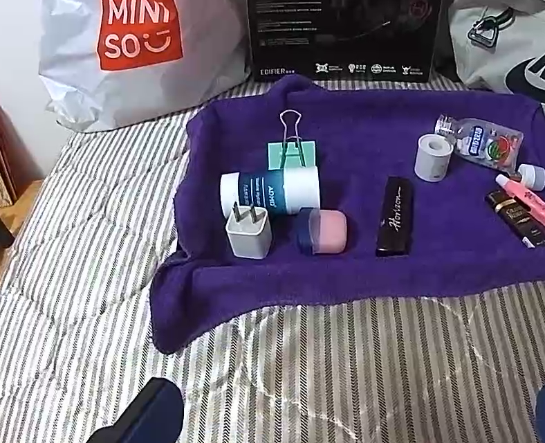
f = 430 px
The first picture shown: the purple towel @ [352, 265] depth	26 centimeters
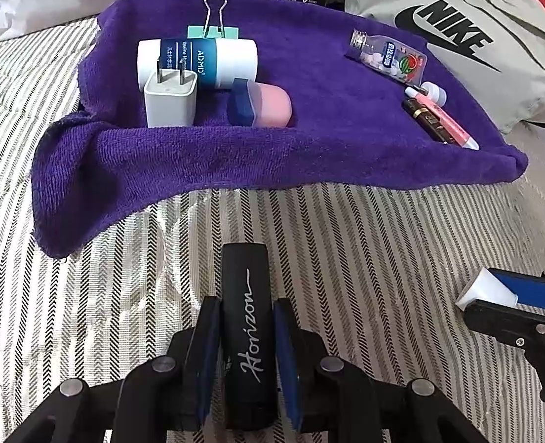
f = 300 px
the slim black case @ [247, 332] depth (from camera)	11 centimeters
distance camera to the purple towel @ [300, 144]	14 centimeters
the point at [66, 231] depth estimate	11 centimeters
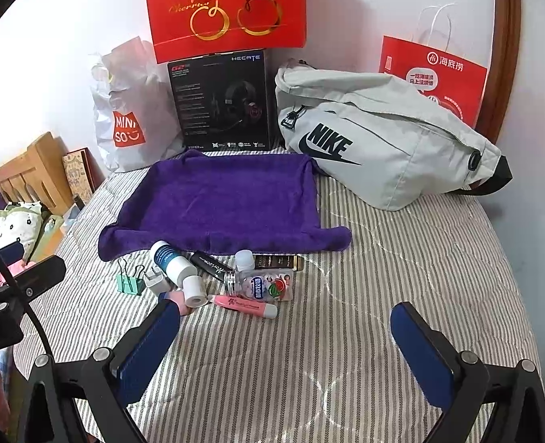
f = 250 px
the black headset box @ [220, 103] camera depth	47 centimeters
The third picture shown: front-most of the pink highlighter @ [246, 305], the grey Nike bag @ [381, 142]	The pink highlighter
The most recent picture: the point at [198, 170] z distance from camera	48 centimeters
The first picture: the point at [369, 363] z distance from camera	25 centimeters
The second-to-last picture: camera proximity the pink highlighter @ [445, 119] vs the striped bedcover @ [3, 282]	The striped bedcover
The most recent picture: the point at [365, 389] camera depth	20 centimeters
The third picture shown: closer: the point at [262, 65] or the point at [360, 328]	The point at [360, 328]
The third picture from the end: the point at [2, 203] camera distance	69 centimeters
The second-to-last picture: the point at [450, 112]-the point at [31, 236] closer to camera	The point at [31, 236]
